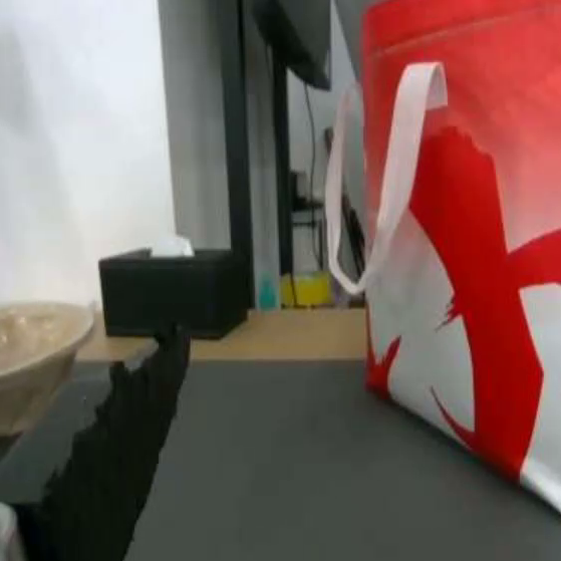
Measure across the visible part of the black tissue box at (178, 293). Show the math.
Actual size ≈ 22.6 cm
Edges: (102, 293), (246, 294)
Size in the image = √((246 - 102)² + (294 - 293)²) = 144 px
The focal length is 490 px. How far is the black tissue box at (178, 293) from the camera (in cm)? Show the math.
Distance from the camera = focal length × actual size / size in the image = 490 × 22.6 / 144 = 76.9 cm
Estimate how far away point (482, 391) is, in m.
0.380
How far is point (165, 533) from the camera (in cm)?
36.4
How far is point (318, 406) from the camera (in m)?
0.538
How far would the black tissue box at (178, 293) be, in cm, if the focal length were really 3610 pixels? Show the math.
Distance from the camera = focal length × actual size / size in the image = 3610 × 22.6 / 144 = 566.6 cm
